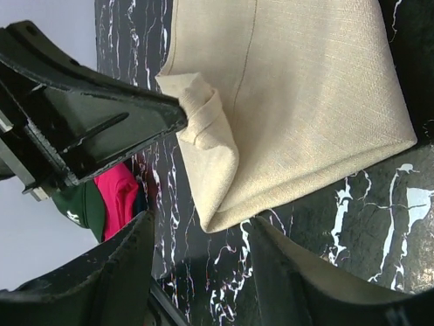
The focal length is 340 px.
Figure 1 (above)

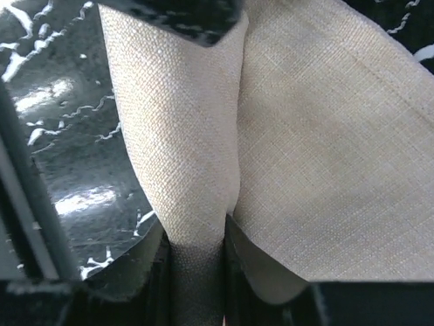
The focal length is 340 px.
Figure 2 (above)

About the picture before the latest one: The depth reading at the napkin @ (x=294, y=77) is 9.7 inches.
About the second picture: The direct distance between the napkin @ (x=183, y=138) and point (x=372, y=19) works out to 3.0 inches.
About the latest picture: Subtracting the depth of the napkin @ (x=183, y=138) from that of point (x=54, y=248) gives 3.5 inches.
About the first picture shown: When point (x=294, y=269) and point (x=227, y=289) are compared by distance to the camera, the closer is point (x=294, y=269).
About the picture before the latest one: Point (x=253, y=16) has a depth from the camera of 11.1 inches.
